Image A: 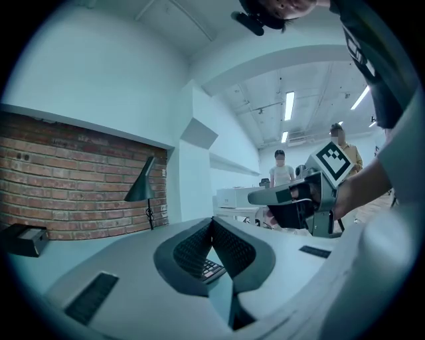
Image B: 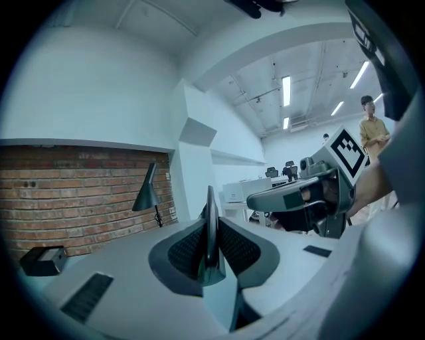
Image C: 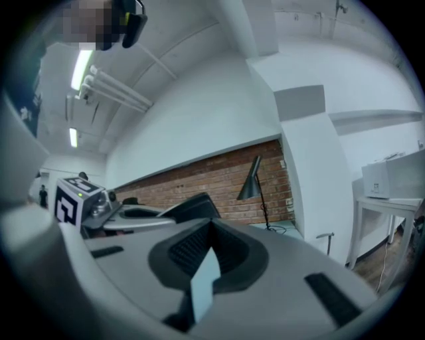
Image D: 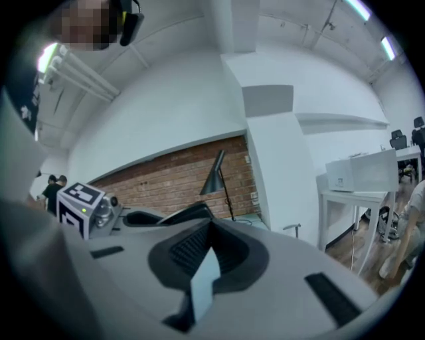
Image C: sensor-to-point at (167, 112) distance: 116.7 cm
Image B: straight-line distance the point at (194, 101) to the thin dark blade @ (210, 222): 97.9 cm
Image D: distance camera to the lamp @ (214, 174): 55.8 cm
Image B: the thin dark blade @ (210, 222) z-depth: 9.1 cm
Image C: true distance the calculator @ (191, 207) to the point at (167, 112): 145.6 cm
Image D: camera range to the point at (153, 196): 88.4 cm
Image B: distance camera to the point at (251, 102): 236.3 cm
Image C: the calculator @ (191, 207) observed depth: 15.2 cm
